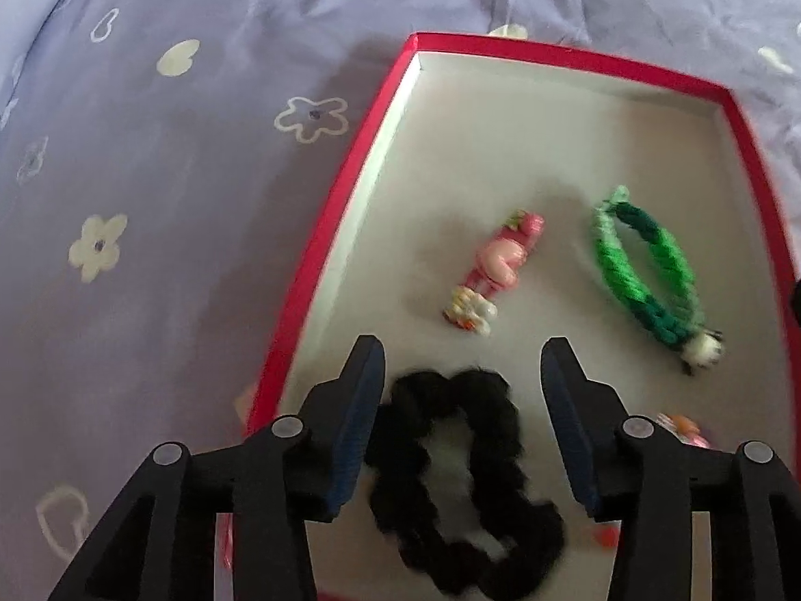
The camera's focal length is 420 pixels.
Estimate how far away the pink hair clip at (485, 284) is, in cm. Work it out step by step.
True span ~ 5.7 cm
Edge pixels: (461, 327), (528, 212)
Span in pixels = sqrt((528 - 461)**2 + (327 - 212)**2) = 133 px
Depth = focal length * true span / span in pixels = 420 * 5.7 / 133 = 18.0 cm
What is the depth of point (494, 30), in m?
0.278
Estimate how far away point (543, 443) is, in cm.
14.1
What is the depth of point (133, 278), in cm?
16.1
